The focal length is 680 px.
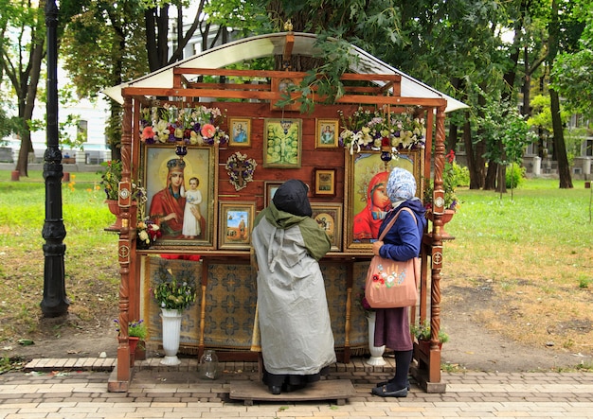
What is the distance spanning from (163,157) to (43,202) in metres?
17.1

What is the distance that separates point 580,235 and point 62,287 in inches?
507

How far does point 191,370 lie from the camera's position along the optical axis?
6840 mm

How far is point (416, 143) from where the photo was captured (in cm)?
704

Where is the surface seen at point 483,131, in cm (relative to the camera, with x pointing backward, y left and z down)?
(-3316, -915, -380)

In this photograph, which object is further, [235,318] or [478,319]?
[478,319]

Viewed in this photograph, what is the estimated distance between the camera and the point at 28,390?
611cm

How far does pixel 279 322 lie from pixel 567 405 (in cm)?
269

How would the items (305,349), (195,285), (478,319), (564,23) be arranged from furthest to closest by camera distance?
1. (564,23)
2. (478,319)
3. (195,285)
4. (305,349)

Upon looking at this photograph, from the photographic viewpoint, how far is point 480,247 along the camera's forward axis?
49.3ft

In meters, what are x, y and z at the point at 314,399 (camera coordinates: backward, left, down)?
(-5.95, -0.16, 1.67)

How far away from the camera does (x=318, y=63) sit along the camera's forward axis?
8453mm

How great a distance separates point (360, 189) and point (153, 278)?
2.36 m

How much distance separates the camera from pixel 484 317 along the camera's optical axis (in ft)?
31.2

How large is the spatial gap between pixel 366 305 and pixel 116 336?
3084mm

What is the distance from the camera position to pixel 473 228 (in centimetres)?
1816

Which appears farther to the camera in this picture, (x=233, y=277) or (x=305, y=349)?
(x=233, y=277)

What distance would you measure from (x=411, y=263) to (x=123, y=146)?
291 cm

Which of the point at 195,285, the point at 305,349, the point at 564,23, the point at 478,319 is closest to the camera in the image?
the point at 305,349

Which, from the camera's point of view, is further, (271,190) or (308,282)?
(271,190)

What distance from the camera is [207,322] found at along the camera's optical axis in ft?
23.3

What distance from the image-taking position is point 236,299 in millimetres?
7094

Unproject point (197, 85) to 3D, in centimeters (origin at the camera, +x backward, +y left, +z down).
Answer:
(-745, 109, -136)
